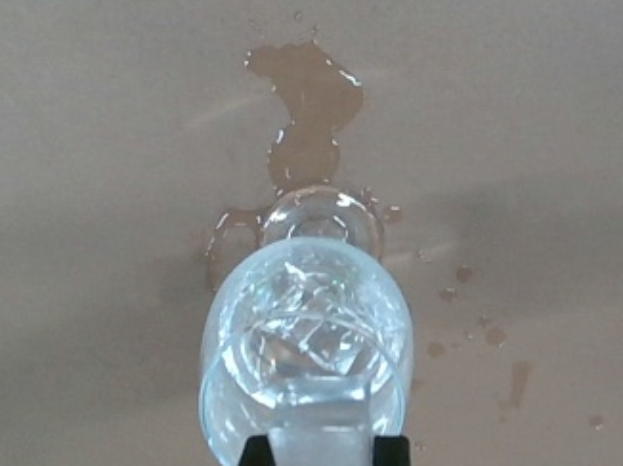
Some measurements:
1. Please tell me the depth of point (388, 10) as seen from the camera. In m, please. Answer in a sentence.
The z-distance from the camera to point (388, 10) is 0.385 metres.
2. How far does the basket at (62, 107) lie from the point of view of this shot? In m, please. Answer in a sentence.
This photo doesn't show any basket.
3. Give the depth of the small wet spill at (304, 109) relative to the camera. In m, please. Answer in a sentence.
From the look of it, the small wet spill at (304, 109) is 0.400 metres from the camera.
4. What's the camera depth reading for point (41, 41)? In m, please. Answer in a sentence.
From the viewpoint of this photo, point (41, 41) is 0.398 metres away.
